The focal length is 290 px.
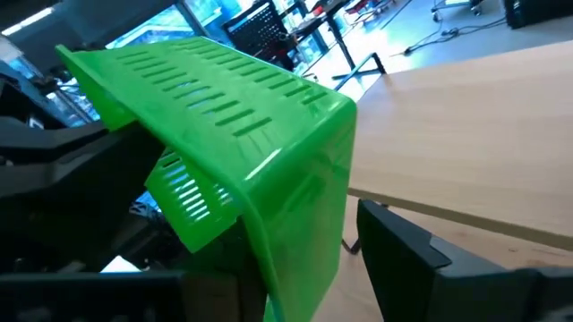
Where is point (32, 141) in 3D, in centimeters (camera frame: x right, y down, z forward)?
(-12.9, -1.0, 14.2)

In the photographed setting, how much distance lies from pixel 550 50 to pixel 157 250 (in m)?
0.547

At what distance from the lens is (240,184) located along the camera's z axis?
67 millimetres

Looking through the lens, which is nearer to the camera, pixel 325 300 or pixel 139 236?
pixel 325 300

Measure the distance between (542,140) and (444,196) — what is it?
0.233 feet

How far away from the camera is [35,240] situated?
0.125 meters

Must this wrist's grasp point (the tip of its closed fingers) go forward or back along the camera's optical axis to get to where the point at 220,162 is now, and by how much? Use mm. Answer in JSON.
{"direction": "back", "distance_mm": 37}

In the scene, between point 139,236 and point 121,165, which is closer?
point 121,165

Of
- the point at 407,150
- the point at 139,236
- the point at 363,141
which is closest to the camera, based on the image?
the point at 407,150

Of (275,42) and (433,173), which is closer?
(433,173)

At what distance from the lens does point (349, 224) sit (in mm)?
426

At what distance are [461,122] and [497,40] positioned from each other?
2309mm

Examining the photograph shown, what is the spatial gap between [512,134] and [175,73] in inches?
8.79

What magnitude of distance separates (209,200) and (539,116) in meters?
0.242

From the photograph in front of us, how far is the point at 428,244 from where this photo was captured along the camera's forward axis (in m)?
0.070

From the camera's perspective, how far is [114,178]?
135 mm

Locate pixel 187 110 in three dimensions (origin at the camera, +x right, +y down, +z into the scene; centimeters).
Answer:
(-3.3, -1.6, 9.1)

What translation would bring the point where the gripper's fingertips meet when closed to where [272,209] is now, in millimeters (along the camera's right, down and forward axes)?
(-15, -6, -35)

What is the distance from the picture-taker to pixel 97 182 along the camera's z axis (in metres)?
0.131

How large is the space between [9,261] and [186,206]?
0.093 m

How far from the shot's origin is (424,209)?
20.2cm

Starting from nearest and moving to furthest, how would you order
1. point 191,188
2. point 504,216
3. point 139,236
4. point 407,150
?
point 504,216
point 191,188
point 407,150
point 139,236

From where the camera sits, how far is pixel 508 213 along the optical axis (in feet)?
0.536

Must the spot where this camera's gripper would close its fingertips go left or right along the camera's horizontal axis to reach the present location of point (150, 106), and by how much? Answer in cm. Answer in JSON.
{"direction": "left", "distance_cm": 5.6}

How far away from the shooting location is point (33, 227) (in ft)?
0.404

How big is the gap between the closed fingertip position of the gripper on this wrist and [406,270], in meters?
0.043

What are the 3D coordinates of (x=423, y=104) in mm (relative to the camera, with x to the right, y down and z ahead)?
(135, -59, 294)
